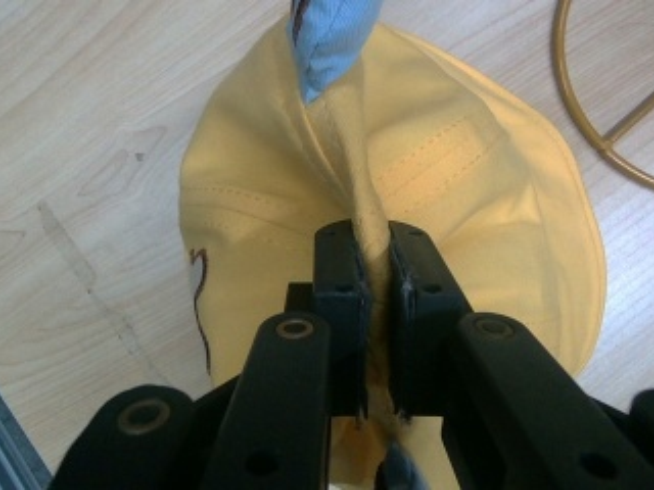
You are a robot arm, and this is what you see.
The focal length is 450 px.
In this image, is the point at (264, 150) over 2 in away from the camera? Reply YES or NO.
YES
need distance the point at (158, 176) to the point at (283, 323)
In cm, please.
Around 19.7 cm, point to point.
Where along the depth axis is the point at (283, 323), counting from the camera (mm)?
Somewhere near 75 mm.
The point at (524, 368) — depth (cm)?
About 6.4 cm from the camera.
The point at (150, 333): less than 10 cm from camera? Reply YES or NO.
NO
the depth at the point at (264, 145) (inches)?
4.9 in, roughly.
